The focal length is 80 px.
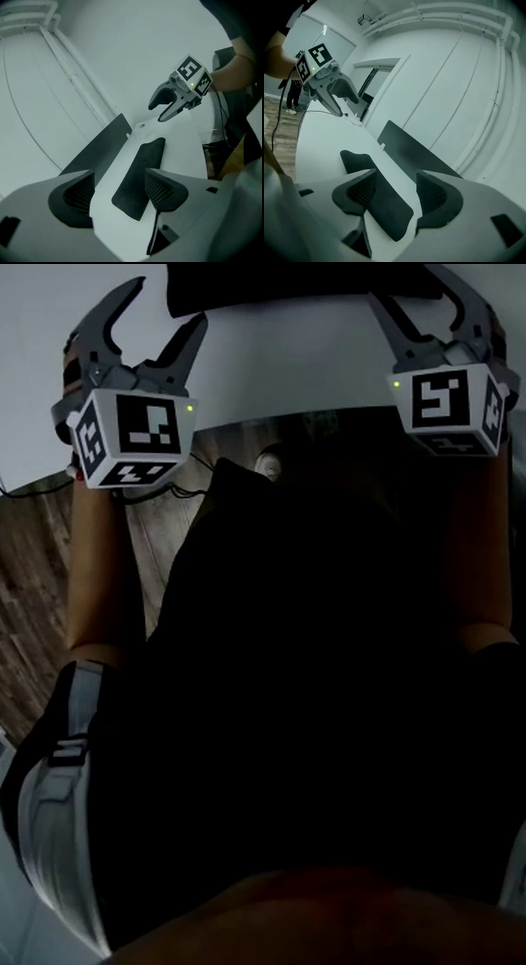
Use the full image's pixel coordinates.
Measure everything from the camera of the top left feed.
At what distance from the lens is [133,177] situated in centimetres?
34.2

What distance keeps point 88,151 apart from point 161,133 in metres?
0.495

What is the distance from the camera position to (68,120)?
533mm

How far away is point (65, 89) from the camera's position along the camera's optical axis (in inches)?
21.11

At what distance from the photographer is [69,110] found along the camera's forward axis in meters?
0.555

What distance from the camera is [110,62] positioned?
68.1 centimetres

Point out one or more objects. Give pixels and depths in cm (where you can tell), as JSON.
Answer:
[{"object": "dark mat", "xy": [140, 169], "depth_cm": 36.0}, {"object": "white counter", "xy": [181, 149]}]

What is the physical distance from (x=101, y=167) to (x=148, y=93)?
801 mm

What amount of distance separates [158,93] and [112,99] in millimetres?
762

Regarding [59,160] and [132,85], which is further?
[132,85]

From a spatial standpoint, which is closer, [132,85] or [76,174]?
[76,174]

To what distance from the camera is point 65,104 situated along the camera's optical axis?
20.77 inches

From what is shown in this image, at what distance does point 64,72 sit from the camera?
0.520 metres

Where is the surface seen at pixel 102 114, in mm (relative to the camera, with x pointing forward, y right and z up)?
(729, -282, 169)

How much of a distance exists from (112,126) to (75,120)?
0.361 m

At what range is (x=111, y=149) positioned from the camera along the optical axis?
20.77 inches

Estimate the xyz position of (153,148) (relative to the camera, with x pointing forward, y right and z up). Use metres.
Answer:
(0.424, 0.128, -0.098)

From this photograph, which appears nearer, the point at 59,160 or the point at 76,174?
the point at 76,174
